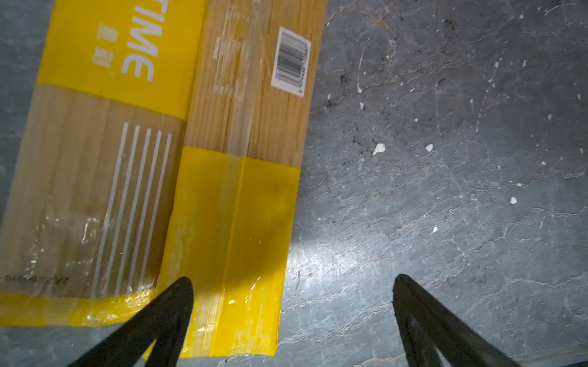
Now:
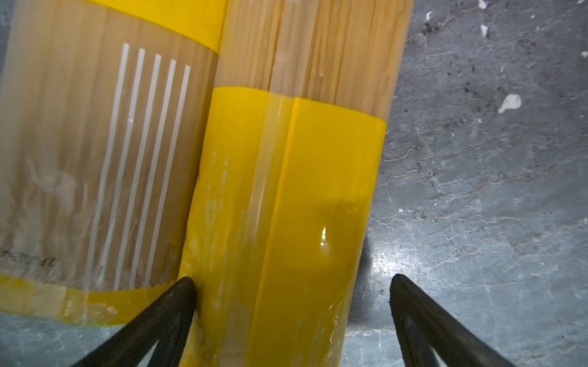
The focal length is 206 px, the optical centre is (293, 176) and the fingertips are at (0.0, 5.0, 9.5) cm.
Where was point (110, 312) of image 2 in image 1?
[111, 313]
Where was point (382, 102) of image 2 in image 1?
[295, 157]
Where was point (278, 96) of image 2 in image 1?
[232, 156]
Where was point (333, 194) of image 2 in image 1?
[268, 217]
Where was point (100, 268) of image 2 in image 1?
[104, 281]
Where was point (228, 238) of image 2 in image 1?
[199, 251]
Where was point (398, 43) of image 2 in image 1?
[303, 122]
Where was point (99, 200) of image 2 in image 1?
[104, 231]
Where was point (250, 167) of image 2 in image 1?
[215, 203]
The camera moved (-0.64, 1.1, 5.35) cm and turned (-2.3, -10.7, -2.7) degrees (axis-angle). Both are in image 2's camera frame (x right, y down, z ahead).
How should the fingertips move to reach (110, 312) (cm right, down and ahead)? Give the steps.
In image 1: (111, 313)
Lens distortion: small
Corrected for the turn = (111, 313) rotated by (2.3, 10.7, 2.7) degrees = (169, 278)
Disparity in x = 169 - 110 = 59 px
Pixels from centre = 169 - 293 = -124 px
Depth = (focal length * move right - pixels from centre * move ahead) / disparity = (206 * (-0.64) - (-124) * 5.35) / 59 = (-131.84 - (-663.4)) / 59 = 531.56 / 59 = 9.0 cm
Right of the camera: about -8.0 cm
Down from the camera: about 5.6 cm
From the fingertips = (right, down, depth) - fingertips = (-8.0, 5.6, 9.0) - (0.0, 5.0, 9.5) = (-8.0, 0.6, -0.5) cm
Would closing now pinch that exact spot? no
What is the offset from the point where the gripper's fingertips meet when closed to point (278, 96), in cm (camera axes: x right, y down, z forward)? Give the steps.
In image 1: (232, 156)
Lens distortion: small
Corrected for the turn = (232, 156) rotated by (2.3, 10.7, 2.7) degrees = (273, 147)
Disparity in y = 147 - 96 = 51 px
Pixels from centre = 147 - 176 = -29 px
Depth = (focal length * move down - pixels from centre * move ahead) / disparity = (206 * 1.1 - (-29) * 5.35) / 51 = (226.6 - (-155.15)) / 51 = 381.75 / 51 = 7.5 cm
Right of the camera: about -0.5 cm
Down from the camera: about -2.7 cm
From the fingertips = (right, down, depth) - fingertips = (-0.5, -2.7, 7.5) - (0.0, 5.0, 9.5) = (-0.5, -7.7, -2.0) cm
Would closing now pinch that exact spot? no
